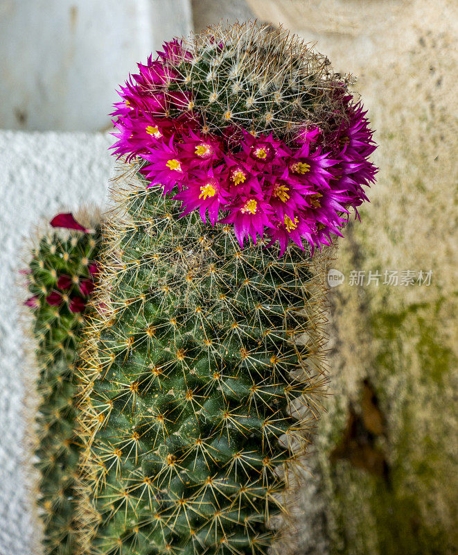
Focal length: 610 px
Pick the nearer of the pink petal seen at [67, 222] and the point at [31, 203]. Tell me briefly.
Going with the pink petal seen at [67, 222].

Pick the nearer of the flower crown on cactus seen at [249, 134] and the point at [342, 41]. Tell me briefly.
Going with the flower crown on cactus seen at [249, 134].

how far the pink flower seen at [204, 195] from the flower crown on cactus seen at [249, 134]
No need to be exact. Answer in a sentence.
It's about 2 cm.

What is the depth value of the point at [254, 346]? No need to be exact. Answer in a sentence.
That's 18 cm.

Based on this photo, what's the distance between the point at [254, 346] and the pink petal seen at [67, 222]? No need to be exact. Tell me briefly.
10 cm or so.

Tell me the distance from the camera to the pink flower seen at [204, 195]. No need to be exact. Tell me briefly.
About 16 cm from the camera.

